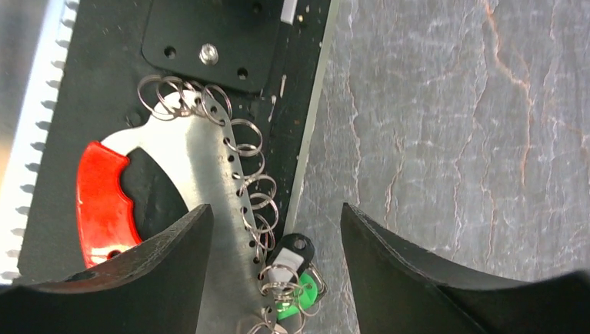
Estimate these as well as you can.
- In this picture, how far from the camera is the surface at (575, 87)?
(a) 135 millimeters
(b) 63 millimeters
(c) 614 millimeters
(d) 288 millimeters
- (d)
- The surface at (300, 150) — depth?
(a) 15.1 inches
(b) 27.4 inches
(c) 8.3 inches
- (c)
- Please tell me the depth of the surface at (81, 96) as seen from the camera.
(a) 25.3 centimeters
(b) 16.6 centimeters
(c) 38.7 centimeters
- (b)
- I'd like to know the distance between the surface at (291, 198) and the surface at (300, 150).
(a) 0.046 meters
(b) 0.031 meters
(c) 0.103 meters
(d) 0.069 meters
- (b)
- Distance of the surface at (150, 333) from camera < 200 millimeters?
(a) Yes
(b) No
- (a)
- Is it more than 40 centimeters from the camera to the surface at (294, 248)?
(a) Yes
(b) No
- (b)
